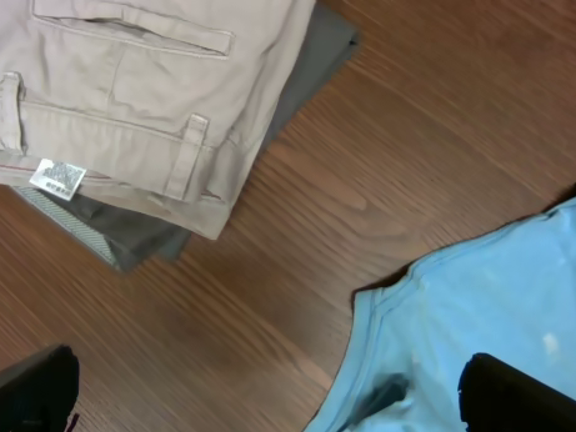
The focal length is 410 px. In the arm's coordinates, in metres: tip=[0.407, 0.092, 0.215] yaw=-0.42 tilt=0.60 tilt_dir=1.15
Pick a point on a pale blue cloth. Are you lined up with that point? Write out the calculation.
Pale blue cloth: pixel (544, 294)
Going straight down, the gripper lands at: (270, 310)
Offset right in the picture ≈ 0.210 m
Offset up in the picture ≈ 0.014 m
Picture right, in the arm's axes = (cos(yaw), sin(yaw)) = (cos(-0.42), sin(-0.42)) = (0.913, -0.408)
Picture up, in the arm's axes = (-sin(yaw), cos(yaw)) = (0.408, 0.913)
Move = offset right × picture right + offset up × picture up = 0.210 × (0.913, -0.408) + 0.014 × (0.408, 0.913) = (0.197, -0.073) m
Target = tip + move = (0.407, 0.092) + (0.197, -0.073) = (0.604, 0.019) m
Length of the move = √(0.197² + (-0.073)²) = 0.210 m
Lined up (within 0.02 m)? 0.210 ≥ 0.02, so no
